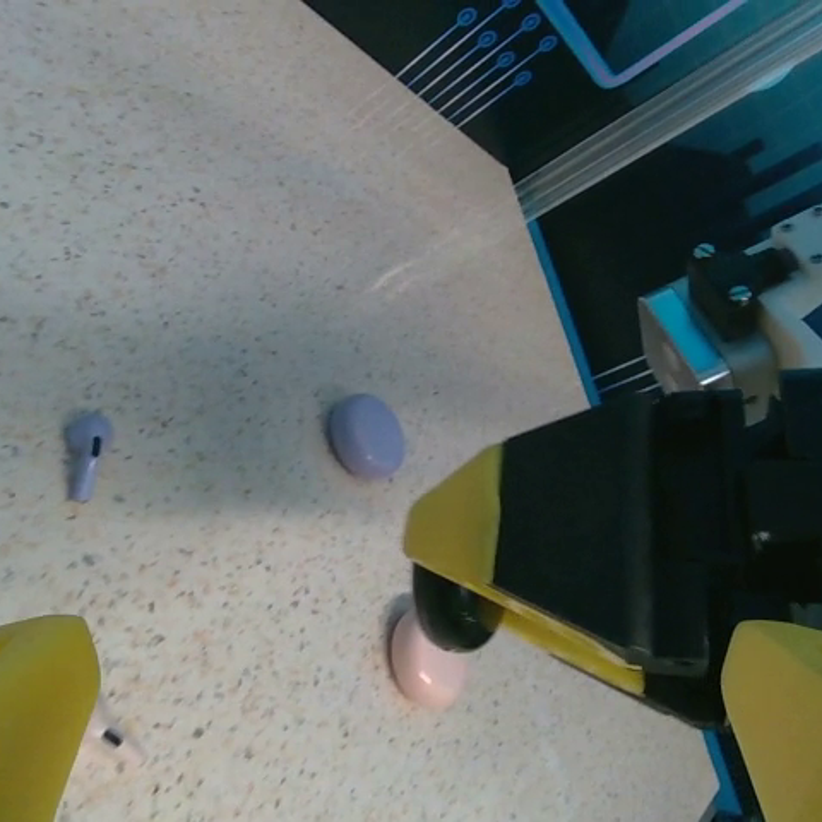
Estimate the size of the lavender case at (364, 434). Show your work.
Actual span ~ 4.8 cm
Edges: (346, 398), (386, 478)
Span in pixels = sqrt((386 - 346)**2 + (478 - 398)**2) = 89 px
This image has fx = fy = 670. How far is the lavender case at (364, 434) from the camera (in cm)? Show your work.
Depth = focal length * actual span / span in pixels = 670 * 4.8 / 89 = 36.1 cm
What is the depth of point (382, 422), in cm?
36.9
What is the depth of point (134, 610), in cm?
23.9
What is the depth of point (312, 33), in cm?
53.5
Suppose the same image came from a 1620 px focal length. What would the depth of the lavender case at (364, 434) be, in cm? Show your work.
Depth = focal length * actual span / span in pixels = 1620 * 4.8 / 89 = 87.4 cm
